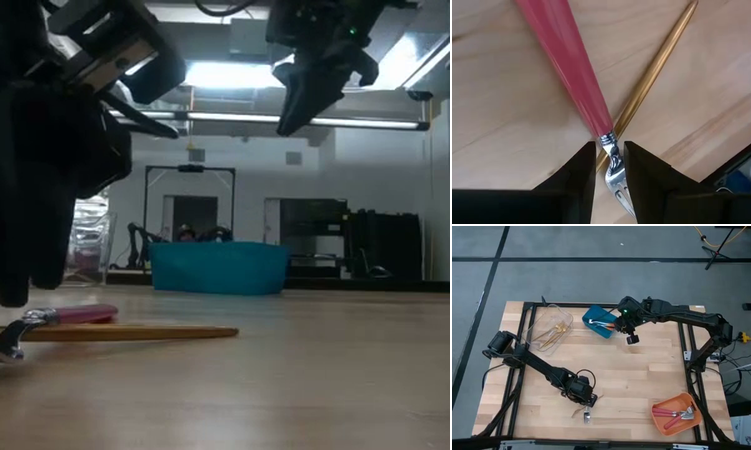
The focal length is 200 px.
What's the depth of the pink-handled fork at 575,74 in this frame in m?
0.095 meters.
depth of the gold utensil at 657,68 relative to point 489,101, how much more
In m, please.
0.037 meters.
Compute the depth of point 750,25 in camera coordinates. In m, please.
0.153 meters.
